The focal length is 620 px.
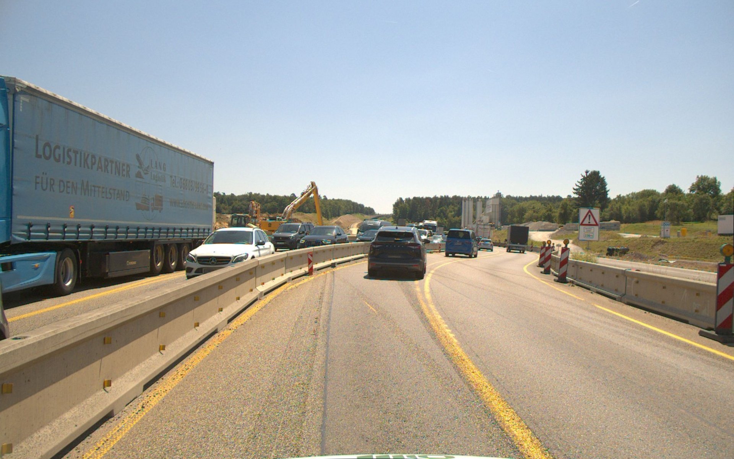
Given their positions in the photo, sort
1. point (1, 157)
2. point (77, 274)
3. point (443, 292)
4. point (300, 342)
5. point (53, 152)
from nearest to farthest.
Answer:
1. point (300, 342)
2. point (1, 157)
3. point (53, 152)
4. point (77, 274)
5. point (443, 292)

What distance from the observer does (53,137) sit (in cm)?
1268

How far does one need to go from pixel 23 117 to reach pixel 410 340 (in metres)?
8.49

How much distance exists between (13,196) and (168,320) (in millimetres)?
6264

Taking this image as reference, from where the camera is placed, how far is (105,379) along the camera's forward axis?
191 inches

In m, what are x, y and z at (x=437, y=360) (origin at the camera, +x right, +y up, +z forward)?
(0.75, -1.50, 7.22)

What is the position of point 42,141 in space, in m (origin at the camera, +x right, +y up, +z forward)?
(-6.59, 1.60, 12.29)

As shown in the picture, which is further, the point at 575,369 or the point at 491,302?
the point at 491,302

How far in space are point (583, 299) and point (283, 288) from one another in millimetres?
7489

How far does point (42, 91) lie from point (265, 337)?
24.4 ft

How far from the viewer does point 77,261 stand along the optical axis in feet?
46.0

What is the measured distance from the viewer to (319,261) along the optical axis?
22.5 metres

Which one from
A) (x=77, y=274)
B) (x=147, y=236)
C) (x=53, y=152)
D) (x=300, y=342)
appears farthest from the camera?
(x=147, y=236)

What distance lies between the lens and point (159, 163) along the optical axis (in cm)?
1878

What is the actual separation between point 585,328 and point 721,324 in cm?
382

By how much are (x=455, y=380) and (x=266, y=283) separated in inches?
321

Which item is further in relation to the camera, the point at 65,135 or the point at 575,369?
the point at 65,135

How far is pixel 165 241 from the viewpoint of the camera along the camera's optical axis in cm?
1951

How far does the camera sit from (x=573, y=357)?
25.3 feet

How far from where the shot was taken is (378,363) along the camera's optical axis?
6.96 metres

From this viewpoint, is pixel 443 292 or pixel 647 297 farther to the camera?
pixel 443 292

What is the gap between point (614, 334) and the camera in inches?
393

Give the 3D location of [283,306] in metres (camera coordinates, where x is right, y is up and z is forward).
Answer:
(-1.72, -1.47, 11.84)
